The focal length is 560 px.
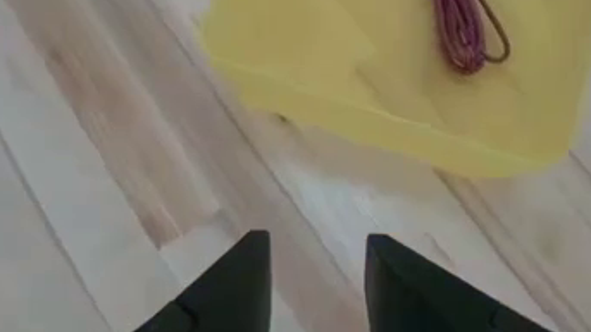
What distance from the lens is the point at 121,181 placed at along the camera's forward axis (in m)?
0.32

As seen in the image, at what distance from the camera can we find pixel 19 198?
319 millimetres

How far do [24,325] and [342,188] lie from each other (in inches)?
7.52

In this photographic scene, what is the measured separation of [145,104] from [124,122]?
0.055 ft

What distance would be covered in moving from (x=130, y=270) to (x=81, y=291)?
0.094 ft

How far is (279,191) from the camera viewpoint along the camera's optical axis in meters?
0.32

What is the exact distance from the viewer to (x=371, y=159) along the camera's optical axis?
0.33 metres

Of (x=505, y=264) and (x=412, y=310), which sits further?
(x=505, y=264)

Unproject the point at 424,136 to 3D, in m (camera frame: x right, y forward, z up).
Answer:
(0.062, 0.275, 0.014)

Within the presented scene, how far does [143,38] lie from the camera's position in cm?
34.9

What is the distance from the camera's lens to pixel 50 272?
30.8cm

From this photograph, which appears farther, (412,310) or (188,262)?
(188,262)

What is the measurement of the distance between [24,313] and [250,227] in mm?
133

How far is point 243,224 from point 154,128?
0.08 meters

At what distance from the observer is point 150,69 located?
343 millimetres

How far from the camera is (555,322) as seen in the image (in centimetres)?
30.5

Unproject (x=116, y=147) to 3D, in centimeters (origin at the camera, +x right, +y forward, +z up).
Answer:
(-10.7, 32.8, 1.1)

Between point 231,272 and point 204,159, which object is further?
point 204,159

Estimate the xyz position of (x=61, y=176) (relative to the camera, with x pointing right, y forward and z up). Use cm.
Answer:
(-13.8, 32.3, -0.6)

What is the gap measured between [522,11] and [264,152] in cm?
18.4

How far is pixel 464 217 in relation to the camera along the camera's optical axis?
32.0 centimetres
